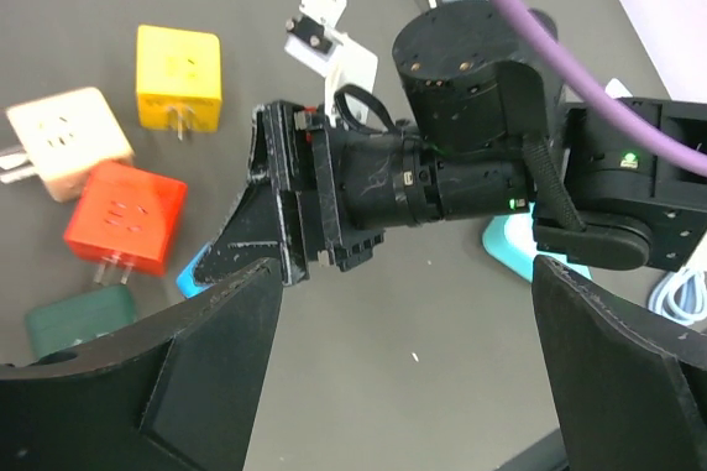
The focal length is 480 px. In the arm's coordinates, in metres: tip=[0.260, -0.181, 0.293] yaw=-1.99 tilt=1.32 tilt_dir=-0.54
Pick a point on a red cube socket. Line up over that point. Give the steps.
Red cube socket: at (125, 220)
Going straight down, the gripper lands at: (266, 361)
Error right in the picture ≈ -0.112 m
Error up in the picture ≈ 0.078 m
Picture right, in the arm's axes = (cos(yaw), sin(yaw)) = (cos(-1.99), sin(-1.99)) = (-0.407, -0.913)
Picture up, in the arm's axes = (-sin(yaw), cos(yaw)) = (0.913, -0.407)
Move = error right × picture right + error up × picture up = -0.112 × (-0.407, -0.913) + 0.078 × (0.913, -0.407) = (0.117, 0.071) m
Goal = tip + move = (0.260, -0.181) + (0.117, 0.071) = (0.377, -0.110) m
Length of the move = √(0.117² + 0.071²) = 0.137 m
Lined up already (within 0.02 m)? 0.137 ≥ 0.02, so no
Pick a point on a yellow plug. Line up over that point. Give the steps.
Yellow plug: at (179, 76)
Going straight down, the gripper lands at: (266, 361)
Error right in the picture ≈ -0.100 m
Error up in the picture ≈ 0.196 m
Picture right, in the arm's axes = (cos(yaw), sin(yaw)) = (cos(-1.99), sin(-1.99)) = (-0.407, -0.913)
Picture up, in the arm's axes = (-sin(yaw), cos(yaw)) = (0.913, -0.407)
Move = error right × picture right + error up × picture up = -0.100 × (-0.407, -0.913) + 0.196 × (0.913, -0.407) = (0.220, 0.012) m
Goal = tip + move = (0.260, -0.181) + (0.220, 0.012) = (0.480, -0.169) m
Length of the move = √(0.220² + 0.012²) = 0.220 m
Lined up already (within 0.02 m)? 0.220 ≥ 0.02, so no
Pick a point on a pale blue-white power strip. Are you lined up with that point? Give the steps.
Pale blue-white power strip: at (509, 242)
Going straight down, the gripper lands at: (266, 361)
Error right in the picture ≈ 0.205 m
Error up in the picture ≈ 0.112 m
Picture right, in the arm's axes = (cos(yaw), sin(yaw)) = (cos(-1.99), sin(-1.99)) = (-0.407, -0.913)
Picture up, in the arm's axes = (-sin(yaw), cos(yaw)) = (0.913, -0.407)
Move = error right × picture right + error up × picture up = 0.205 × (-0.407, -0.913) + 0.112 × (0.913, -0.407) = (0.019, -0.233) m
Goal = tip + move = (0.260, -0.181) + (0.019, -0.233) = (0.279, -0.414) m
Length of the move = √(0.019² + (-0.233)²) = 0.234 m
Lined up (within 0.02 m)? 0.234 ≥ 0.02, so no
